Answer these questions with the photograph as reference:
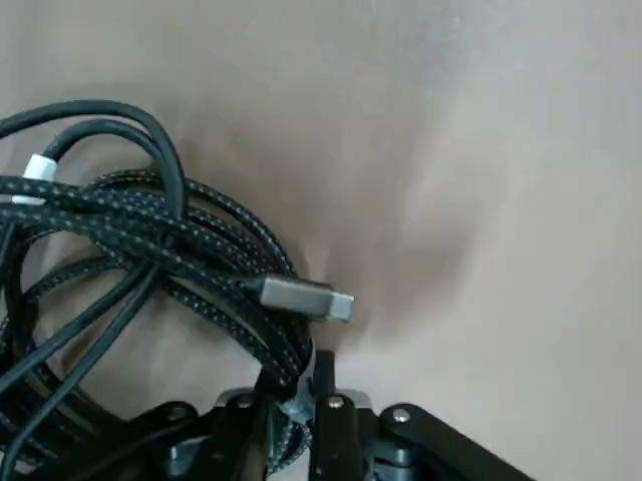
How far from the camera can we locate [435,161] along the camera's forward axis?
0.138 m

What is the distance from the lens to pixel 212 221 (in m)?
0.128

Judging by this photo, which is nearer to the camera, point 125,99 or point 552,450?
point 125,99

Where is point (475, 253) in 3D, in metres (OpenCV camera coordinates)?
(0.057, 0.003, 0.145)

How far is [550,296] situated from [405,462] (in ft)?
0.298

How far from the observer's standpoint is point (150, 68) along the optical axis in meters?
0.132

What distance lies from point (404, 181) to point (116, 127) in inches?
3.81

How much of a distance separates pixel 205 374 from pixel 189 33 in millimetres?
128

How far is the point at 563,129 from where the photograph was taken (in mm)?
135

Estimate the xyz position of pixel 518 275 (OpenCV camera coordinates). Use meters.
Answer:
(0.074, 0.011, 0.147)

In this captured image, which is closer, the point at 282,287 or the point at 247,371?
the point at 282,287

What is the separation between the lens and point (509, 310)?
0.150 meters

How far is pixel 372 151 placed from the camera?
0.137m

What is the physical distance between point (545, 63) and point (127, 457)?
0.167m

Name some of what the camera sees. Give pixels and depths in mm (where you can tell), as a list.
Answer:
- silver plug (307,298): 114 mm
- small white band (41,177)

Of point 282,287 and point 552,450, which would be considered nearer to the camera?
point 282,287

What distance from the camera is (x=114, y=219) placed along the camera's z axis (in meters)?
0.110

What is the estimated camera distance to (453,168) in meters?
0.138
